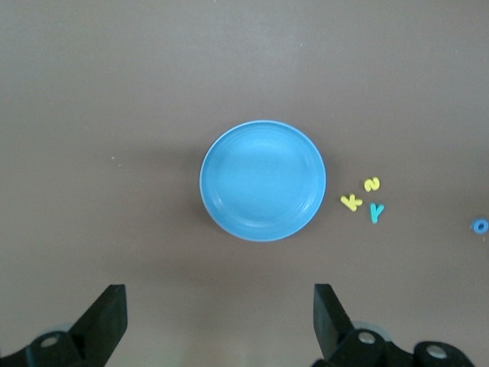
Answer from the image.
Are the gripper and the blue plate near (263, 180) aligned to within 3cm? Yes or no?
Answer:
No.
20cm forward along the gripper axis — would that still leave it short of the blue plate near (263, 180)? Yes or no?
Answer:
Yes.
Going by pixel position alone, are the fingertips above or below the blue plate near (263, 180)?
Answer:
Below.
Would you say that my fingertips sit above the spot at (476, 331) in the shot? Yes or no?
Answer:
Yes.
